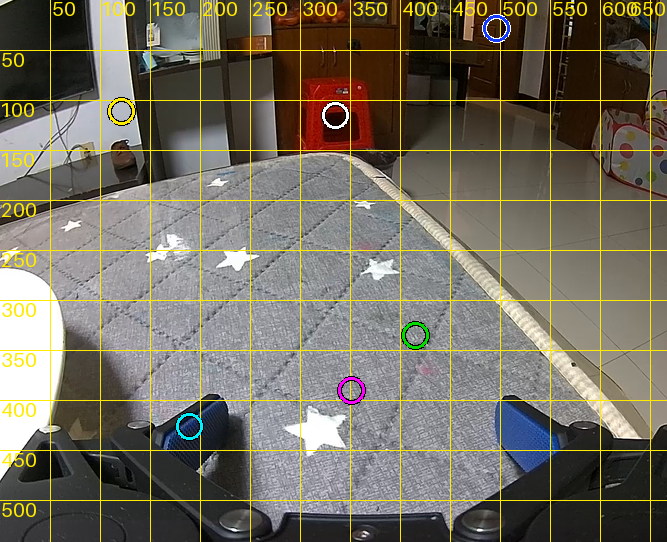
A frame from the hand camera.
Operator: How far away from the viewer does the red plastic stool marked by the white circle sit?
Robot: 176 cm.
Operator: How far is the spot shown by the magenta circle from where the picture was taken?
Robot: 16 cm.
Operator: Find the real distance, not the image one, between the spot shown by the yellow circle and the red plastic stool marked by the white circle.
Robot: 103 cm.
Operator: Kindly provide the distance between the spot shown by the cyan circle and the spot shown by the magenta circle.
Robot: 7 cm.
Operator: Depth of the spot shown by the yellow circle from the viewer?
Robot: 169 cm.
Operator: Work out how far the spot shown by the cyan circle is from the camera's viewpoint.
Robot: 10 cm.
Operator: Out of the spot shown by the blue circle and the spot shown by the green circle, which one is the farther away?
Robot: The spot shown by the blue circle.
